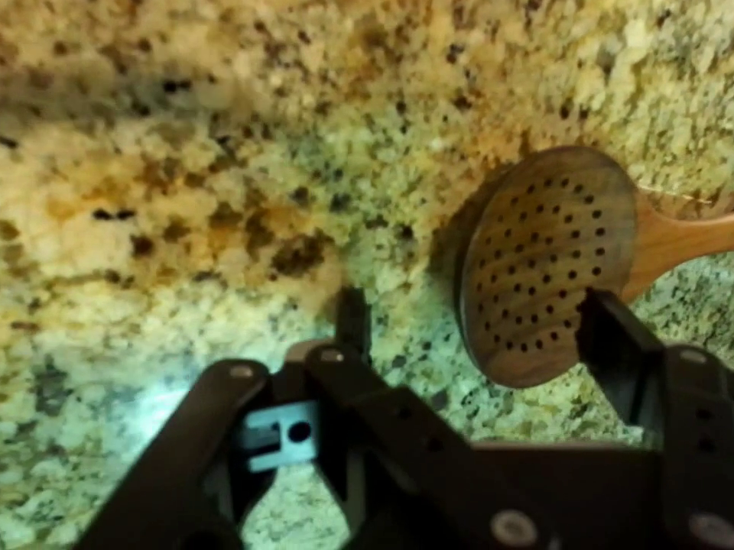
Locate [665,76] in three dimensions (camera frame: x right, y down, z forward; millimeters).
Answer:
(106, -71, 198)

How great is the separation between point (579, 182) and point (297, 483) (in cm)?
13.6

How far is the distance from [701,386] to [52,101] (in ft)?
0.469

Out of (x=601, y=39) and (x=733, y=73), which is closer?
(x=601, y=39)

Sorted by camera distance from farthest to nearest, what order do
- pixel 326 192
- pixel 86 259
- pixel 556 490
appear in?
pixel 326 192 > pixel 86 259 > pixel 556 490

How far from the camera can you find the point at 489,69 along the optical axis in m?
0.166

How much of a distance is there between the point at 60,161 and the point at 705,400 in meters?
0.139

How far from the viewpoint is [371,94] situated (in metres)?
0.153

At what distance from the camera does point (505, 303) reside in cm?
18.3

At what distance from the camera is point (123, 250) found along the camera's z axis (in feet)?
0.452

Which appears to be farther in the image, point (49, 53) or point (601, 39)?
point (601, 39)

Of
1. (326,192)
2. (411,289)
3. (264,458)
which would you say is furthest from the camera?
(411,289)

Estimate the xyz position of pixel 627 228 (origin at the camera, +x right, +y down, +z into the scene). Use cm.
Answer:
(9.1, -1.6, 19.5)

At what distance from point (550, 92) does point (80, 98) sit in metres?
0.134

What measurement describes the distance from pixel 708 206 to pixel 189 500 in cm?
23.6

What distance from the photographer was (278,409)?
108 millimetres

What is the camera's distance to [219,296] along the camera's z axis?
15.2cm

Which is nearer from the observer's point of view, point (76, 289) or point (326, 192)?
point (76, 289)

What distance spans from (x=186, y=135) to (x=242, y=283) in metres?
0.041

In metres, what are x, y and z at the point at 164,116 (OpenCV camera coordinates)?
(-0.048, -0.037, 0.132)

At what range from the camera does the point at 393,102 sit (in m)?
0.156

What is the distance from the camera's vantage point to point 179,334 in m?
0.151

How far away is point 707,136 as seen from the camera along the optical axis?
218 mm
